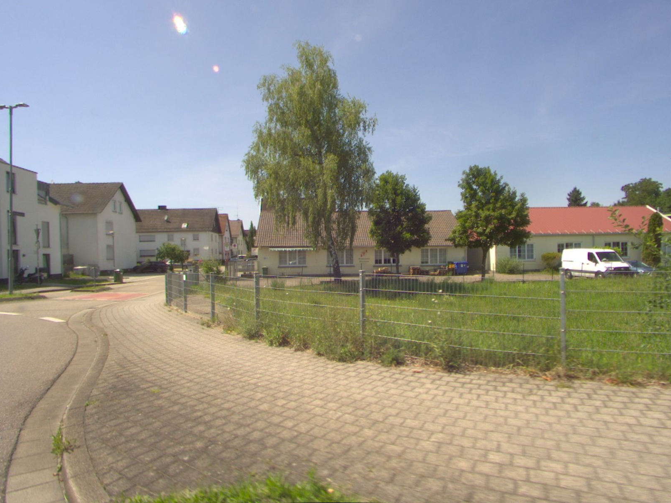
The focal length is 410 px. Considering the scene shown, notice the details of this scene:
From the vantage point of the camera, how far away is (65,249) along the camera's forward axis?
45.9 metres

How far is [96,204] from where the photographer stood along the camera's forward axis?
46.8 meters

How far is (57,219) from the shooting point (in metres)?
38.5

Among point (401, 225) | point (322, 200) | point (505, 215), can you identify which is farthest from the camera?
point (401, 225)

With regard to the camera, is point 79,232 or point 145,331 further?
point 79,232

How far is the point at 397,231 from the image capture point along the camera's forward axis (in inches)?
1110

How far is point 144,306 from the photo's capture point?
45.3ft

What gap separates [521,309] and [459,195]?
15762 millimetres

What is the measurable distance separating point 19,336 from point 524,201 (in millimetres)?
29126

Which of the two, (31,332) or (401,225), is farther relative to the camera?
(401,225)

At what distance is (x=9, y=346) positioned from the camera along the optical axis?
23.1 ft

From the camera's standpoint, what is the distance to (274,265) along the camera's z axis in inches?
1552

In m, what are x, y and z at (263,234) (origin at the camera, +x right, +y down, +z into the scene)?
(-7.07, -1.63, 40.52)

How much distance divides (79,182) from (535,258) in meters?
54.3

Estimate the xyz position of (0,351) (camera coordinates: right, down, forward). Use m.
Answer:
(-5.44, 1.56, 6.62)

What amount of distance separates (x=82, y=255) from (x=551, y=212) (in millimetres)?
52576

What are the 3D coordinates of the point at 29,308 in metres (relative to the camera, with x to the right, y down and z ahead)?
(-10.17, 1.82, 13.58)

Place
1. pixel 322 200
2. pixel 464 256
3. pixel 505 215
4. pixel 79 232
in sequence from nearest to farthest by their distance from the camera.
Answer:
pixel 322 200
pixel 505 215
pixel 464 256
pixel 79 232

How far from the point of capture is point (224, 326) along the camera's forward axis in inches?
338

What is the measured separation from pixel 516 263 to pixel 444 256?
6.73m

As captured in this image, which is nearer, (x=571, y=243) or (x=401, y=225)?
(x=401, y=225)

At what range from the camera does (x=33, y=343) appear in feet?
24.1

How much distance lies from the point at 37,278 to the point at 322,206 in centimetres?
2348
